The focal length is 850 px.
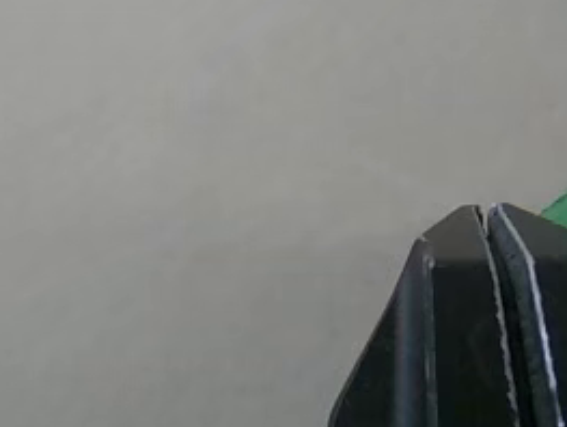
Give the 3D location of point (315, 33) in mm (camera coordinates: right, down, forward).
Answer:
(5, -26, 124)

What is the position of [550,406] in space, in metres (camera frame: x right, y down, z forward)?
(0.019, 0.014, 0.060)

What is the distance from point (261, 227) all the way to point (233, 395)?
22 millimetres

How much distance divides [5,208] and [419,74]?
0.206ft

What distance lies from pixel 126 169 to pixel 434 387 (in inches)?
2.89

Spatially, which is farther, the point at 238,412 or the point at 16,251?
the point at 16,251

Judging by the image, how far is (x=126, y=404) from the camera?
0.360 ft

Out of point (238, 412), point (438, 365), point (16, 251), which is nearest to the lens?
point (438, 365)

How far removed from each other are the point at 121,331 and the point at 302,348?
2.5 centimetres

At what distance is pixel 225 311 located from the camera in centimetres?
11.0

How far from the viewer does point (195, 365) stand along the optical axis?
0.108 m

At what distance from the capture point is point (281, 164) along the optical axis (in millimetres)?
117

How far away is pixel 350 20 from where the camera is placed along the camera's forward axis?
0.123m

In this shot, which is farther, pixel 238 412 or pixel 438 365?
pixel 238 412

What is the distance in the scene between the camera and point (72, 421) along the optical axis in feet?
0.366

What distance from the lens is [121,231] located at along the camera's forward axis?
0.121 m

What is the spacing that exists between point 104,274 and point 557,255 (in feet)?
0.218

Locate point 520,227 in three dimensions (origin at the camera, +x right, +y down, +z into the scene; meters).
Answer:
(0.023, 0.001, 0.082)

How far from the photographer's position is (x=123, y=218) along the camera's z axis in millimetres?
122

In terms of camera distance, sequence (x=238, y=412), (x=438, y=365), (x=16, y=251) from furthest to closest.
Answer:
(x=16, y=251), (x=238, y=412), (x=438, y=365)

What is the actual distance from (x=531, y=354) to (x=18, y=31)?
109 millimetres

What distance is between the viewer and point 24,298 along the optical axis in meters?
0.123

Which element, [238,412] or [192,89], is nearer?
[238,412]
